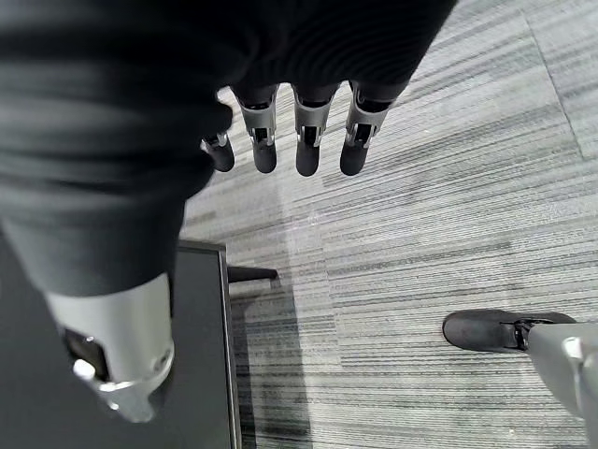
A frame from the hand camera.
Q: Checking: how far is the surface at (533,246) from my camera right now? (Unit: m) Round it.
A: 0.49 metres
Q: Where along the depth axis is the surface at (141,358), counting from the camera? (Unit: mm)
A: 76 millimetres
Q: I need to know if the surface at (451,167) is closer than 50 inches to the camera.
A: yes
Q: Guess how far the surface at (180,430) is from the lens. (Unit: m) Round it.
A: 0.36 metres
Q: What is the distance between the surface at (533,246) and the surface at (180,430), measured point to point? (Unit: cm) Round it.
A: 60 centimetres
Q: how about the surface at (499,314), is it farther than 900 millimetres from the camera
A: no
